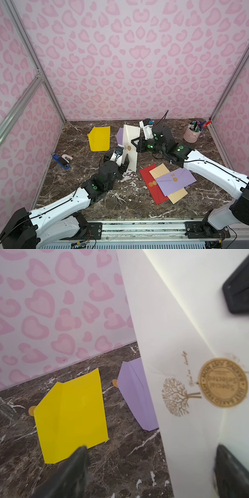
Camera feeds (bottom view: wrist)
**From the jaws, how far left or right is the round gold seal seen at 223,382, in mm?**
Right 37 millimeters.

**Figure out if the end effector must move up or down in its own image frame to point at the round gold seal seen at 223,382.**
Up.

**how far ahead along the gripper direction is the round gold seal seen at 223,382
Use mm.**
8 millimeters.

